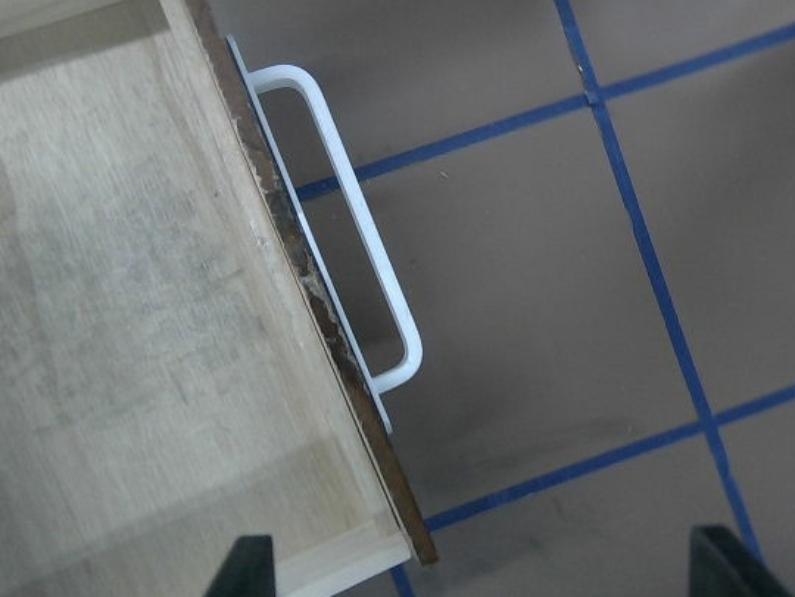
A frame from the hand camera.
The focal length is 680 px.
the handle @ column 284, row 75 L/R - left
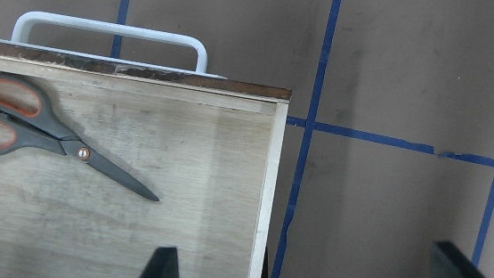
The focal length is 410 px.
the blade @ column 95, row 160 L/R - left
